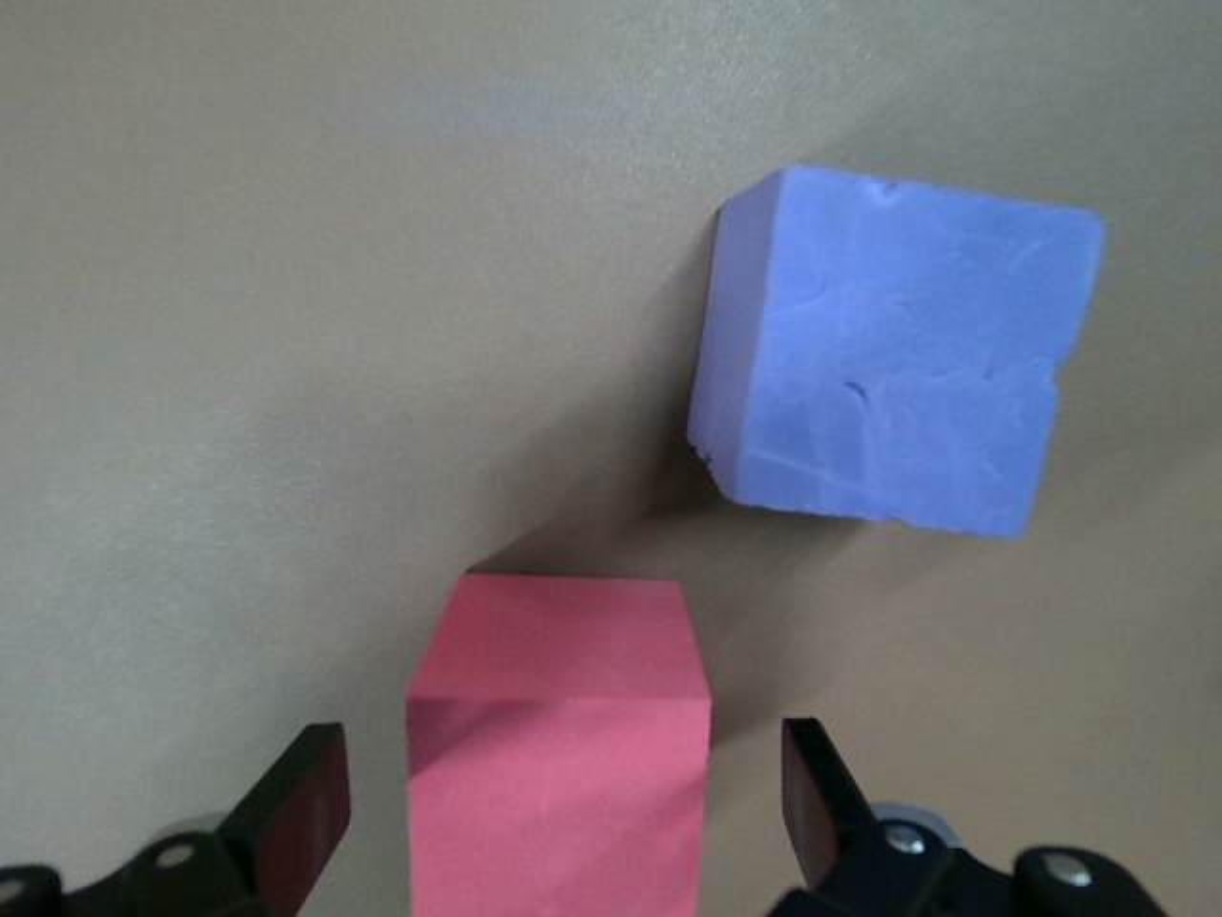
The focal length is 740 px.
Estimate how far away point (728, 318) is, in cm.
15.6
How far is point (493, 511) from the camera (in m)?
0.191
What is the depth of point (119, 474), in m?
0.186
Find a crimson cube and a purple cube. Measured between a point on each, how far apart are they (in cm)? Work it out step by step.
Crimson cube: pixel (560, 738), depth: about 13.6 cm
Purple cube: pixel (890, 354), depth: about 12.8 cm
Offset in the image plane: about 9.1 cm
Depth offset = 13.6 - 12.8 = 0.8 cm
Total distance = sqrt(offset in the image plane^2 + depth offset^2) = sqrt(9.1^2 + 0.8^2) = 9.1 cm
